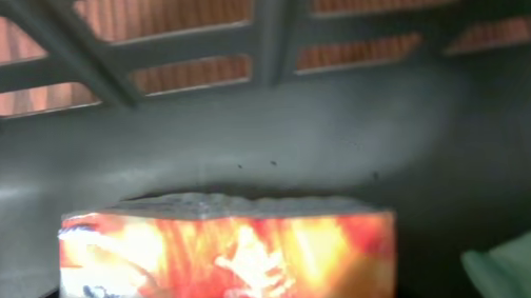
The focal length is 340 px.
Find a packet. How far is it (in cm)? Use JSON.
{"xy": [210, 278], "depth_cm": 6.8}
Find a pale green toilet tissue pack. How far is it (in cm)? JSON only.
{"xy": [516, 273], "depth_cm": 8.8}
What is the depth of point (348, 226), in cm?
7.0
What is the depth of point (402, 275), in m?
0.10
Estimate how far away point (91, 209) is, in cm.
10.2
